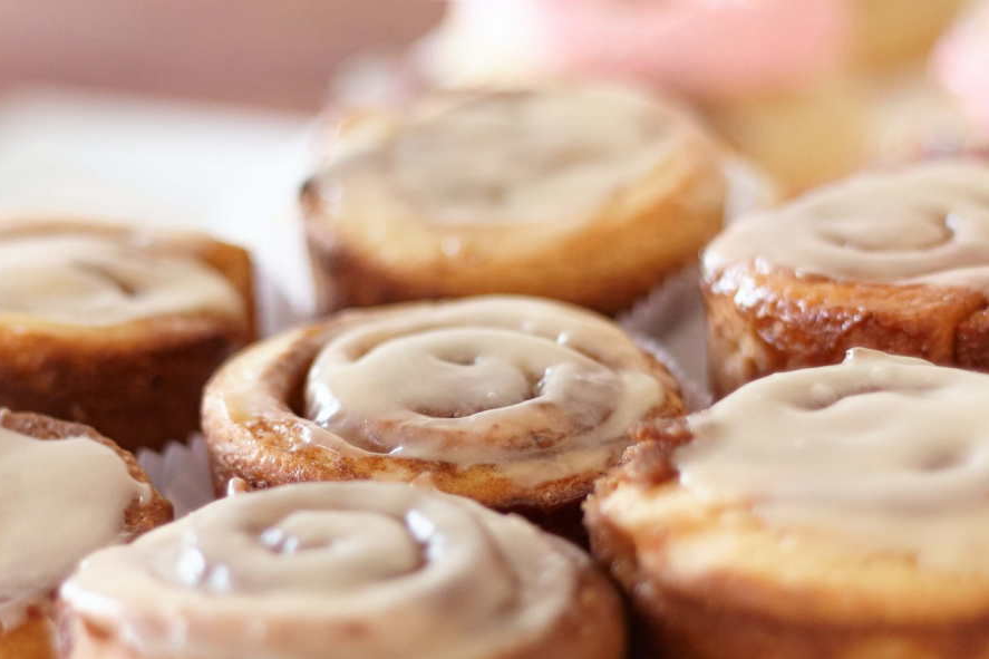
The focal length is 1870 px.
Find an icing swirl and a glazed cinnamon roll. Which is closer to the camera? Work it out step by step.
Icing swirl: pixel (335, 585), depth ≈ 22.4 cm
Glazed cinnamon roll: pixel (439, 401), depth ≈ 27.9 cm
Comparison: 22.4 < 27.9
Closer: icing swirl
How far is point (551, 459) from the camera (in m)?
0.267
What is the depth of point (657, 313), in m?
0.362
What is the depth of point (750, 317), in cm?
28.9
